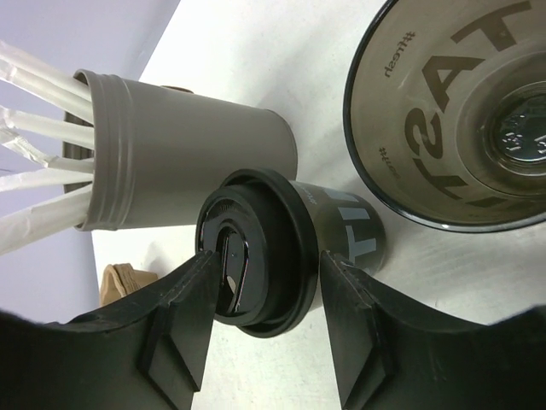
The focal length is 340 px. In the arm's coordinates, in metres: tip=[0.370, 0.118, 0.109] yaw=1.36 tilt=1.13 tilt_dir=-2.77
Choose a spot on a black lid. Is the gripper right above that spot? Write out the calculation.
Black lid: pixel (251, 224)
Going straight down, the gripper lands at: (264, 246)
Error right in the image: about -0.009 m
Error up in the image: about 0.009 m
Image right, in the arm's axes = (cos(yaw), sin(yaw)) = (cos(1.36), sin(1.36)) = (0.209, 0.978)
Image up, in the arm's axes = (-sin(yaw), cos(yaw)) = (-0.978, 0.209)
Move = error right * image right + error up * image up = -0.009 * (0.209, 0.978) + 0.009 * (-0.978, 0.209) = (-0.011, -0.007) m
Target = tip + move = (0.370, 0.118) + (-0.011, -0.007) = (0.359, 0.111) m
Distance to move = sqrt((-0.011)^2 + (-0.007)^2) = 0.013 m
Lined up (within 0.02 m)? 0.013 < 0.02, so yes
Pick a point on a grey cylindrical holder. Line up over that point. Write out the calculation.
Grey cylindrical holder: pixel (169, 144)
Going straight down, the gripper lands at: (264, 246)
Error right in the image: about -0.090 m
Error up in the image: about 0.055 m
Image right, in the arm's axes = (cos(yaw), sin(yaw)) = (cos(1.36), sin(1.36)) = (0.209, 0.978)
Image up, in the arm's axes = (-sin(yaw), cos(yaw)) = (-0.978, 0.209)
Move = error right * image right + error up * image up = -0.090 * (0.209, 0.978) + 0.055 * (-0.978, 0.209) = (-0.073, -0.077) m
Target = tip + move = (0.370, 0.118) + (-0.073, -0.077) = (0.297, 0.041) m
Distance to move = sqrt((-0.073)^2 + (-0.077)^2) = 0.106 m
Already lined up (within 0.02 m)? 0.106 >= 0.02, so no
